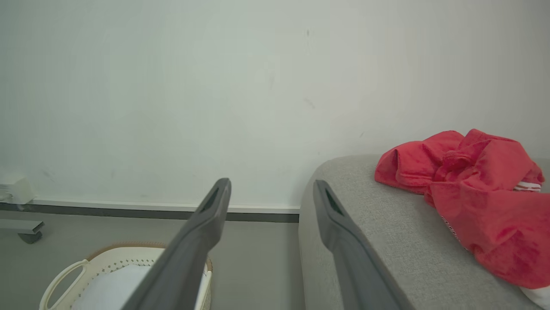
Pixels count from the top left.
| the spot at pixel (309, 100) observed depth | 0.56 meters |
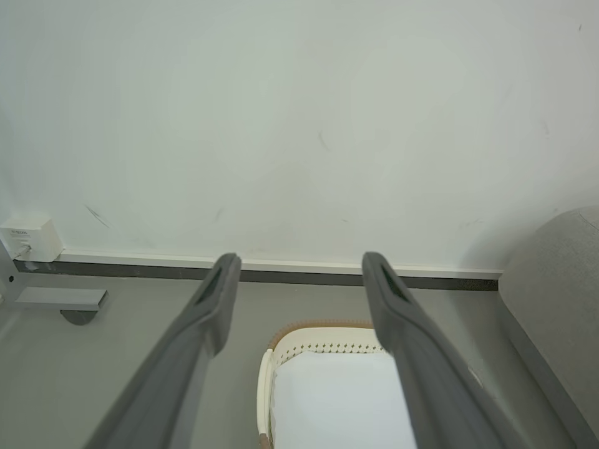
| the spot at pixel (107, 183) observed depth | 0.62 meters |
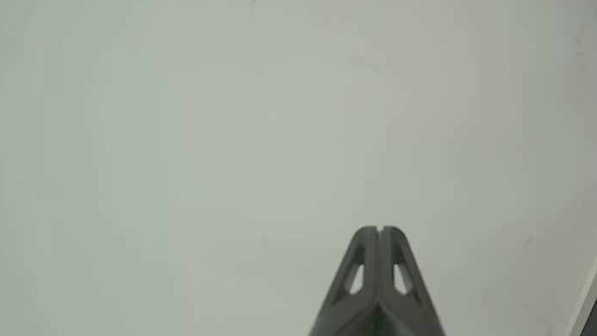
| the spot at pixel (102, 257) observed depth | 0.68 meters |
